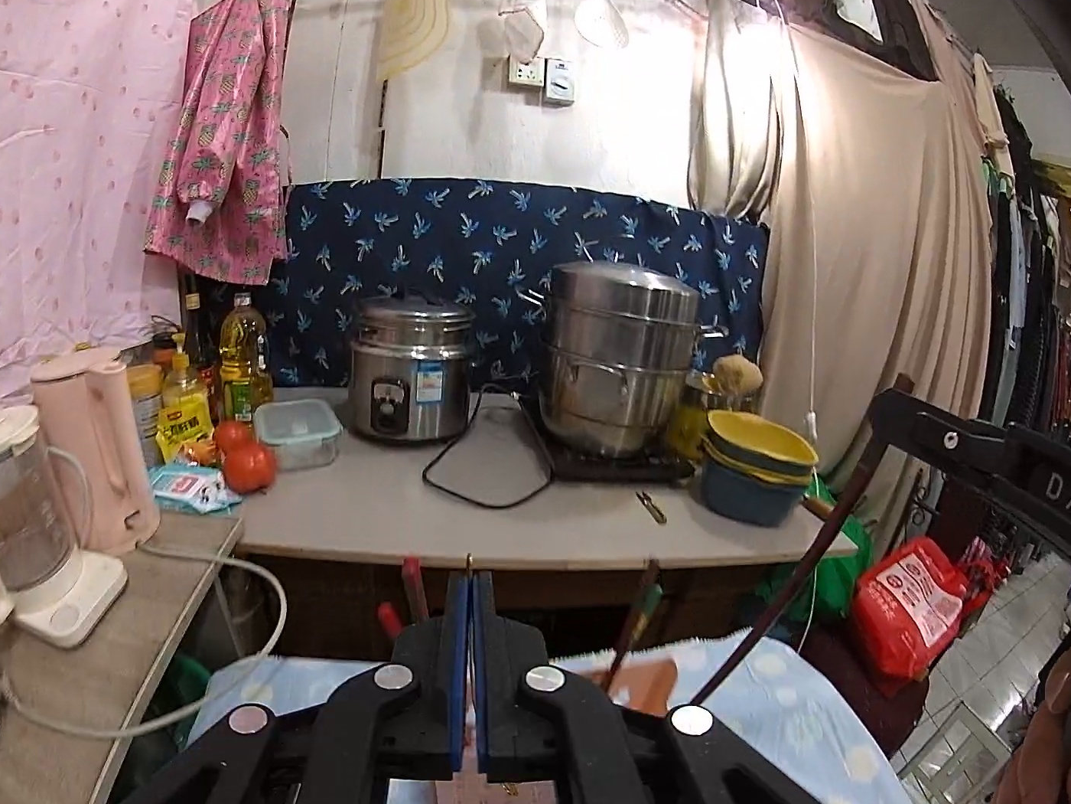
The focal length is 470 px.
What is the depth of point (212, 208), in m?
0.723
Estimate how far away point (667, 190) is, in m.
1.034
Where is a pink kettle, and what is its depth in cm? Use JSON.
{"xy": [80, 391], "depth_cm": 38.7}
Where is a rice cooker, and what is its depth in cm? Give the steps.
Position in the image: (412, 339)
Opposite edges: (351, 363), (469, 368)
Size in the image = √((469 − 351)² + (368 − 363)²) = 118 px
Physical size ≈ 22.1 cm
Depth = focal length × physical size ÷ size in the image = 470 × 22.1 ÷ 118 = 88.0 cm
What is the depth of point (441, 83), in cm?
89.1
